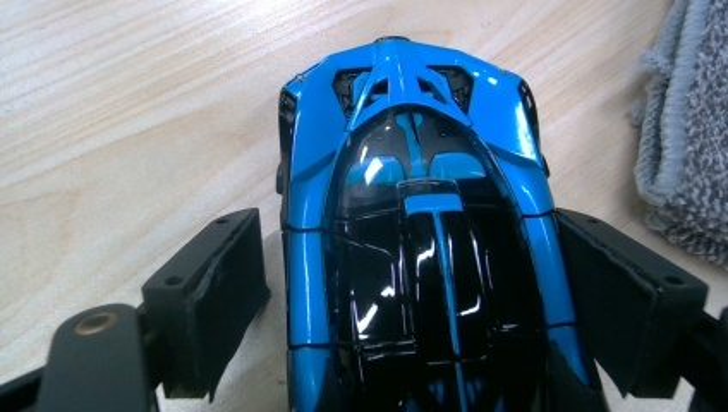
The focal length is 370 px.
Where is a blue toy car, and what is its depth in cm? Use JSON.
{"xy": [431, 297], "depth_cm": 6.5}
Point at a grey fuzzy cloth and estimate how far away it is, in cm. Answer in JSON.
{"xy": [680, 170], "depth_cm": 9.4}
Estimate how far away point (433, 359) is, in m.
0.062
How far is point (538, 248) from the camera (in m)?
0.076
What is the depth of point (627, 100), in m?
0.129
